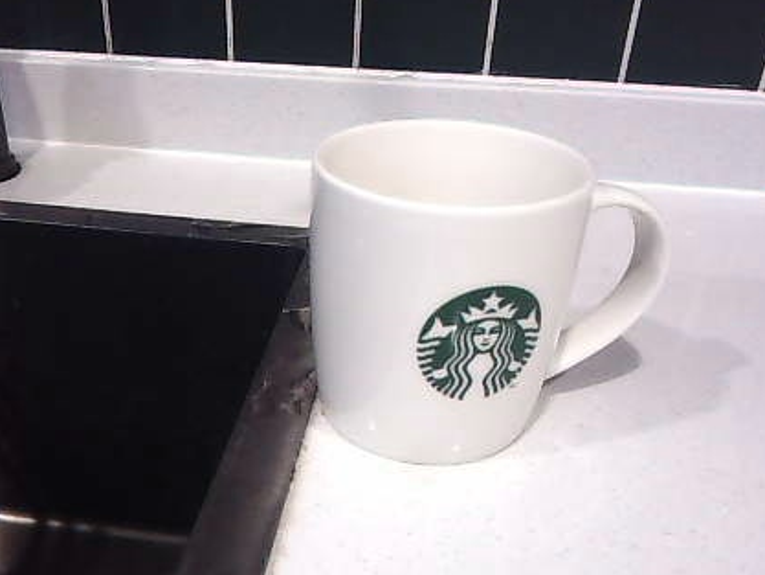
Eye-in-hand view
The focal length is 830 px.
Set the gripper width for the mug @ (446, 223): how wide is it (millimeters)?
Around 123 mm.

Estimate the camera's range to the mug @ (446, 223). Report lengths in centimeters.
Around 22.6 cm.

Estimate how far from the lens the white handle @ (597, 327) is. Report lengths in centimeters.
Around 30.4 cm.

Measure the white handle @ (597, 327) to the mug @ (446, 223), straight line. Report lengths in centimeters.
Around 10.5 cm.

